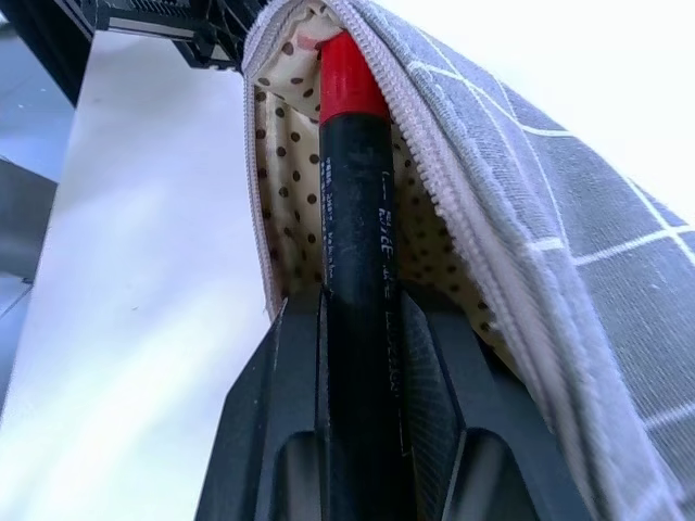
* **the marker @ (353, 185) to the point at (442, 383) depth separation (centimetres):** 3.6
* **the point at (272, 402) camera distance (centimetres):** 6.2
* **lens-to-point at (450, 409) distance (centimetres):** 6.0
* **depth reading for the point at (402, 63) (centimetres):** 8.4
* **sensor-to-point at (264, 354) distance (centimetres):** 7.2
